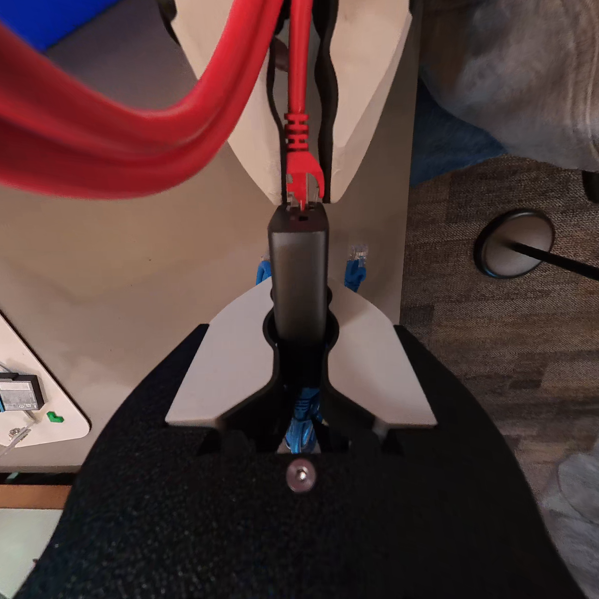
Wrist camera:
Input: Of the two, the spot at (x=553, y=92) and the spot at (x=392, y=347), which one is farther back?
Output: The spot at (x=553, y=92)
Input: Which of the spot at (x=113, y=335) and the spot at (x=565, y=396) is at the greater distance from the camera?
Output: The spot at (x=565, y=396)
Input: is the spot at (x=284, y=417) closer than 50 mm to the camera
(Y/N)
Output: N
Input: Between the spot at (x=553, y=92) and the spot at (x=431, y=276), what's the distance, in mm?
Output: 900 mm
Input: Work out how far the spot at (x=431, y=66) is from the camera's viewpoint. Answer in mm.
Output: 198 mm
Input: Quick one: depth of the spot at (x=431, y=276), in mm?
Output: 965 mm
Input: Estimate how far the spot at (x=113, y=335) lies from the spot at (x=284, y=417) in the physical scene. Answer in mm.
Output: 279 mm
